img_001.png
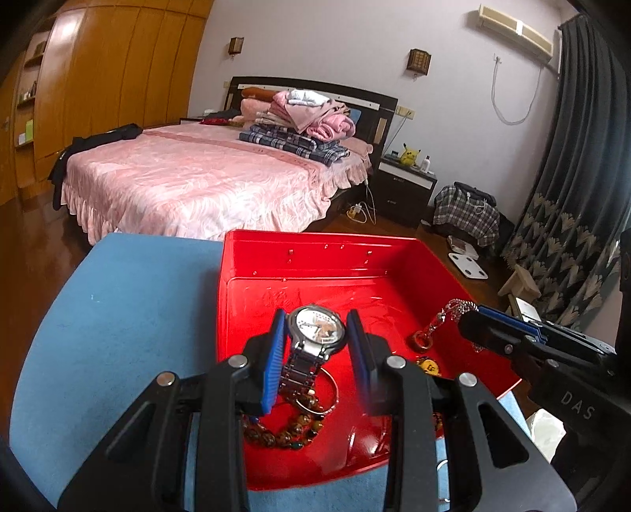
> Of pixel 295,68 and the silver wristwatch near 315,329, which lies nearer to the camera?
The silver wristwatch near 315,329
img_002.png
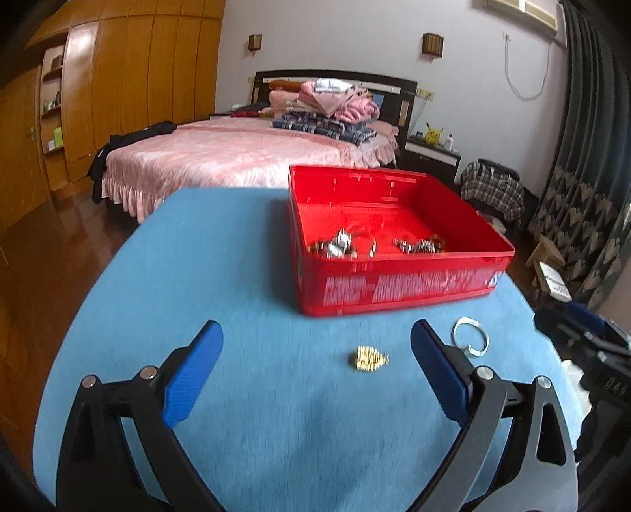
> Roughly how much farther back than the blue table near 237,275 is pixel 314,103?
95.7 centimetres
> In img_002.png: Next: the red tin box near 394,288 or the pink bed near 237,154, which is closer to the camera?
The red tin box
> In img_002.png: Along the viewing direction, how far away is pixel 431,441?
12.3 centimetres
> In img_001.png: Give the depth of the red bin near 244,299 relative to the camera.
25.6 centimetres
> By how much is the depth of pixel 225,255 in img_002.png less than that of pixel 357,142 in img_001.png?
164.9 centimetres
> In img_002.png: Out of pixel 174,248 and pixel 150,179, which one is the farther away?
Pixel 150,179
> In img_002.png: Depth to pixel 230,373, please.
15.9 centimetres
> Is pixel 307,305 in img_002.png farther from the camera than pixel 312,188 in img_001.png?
No
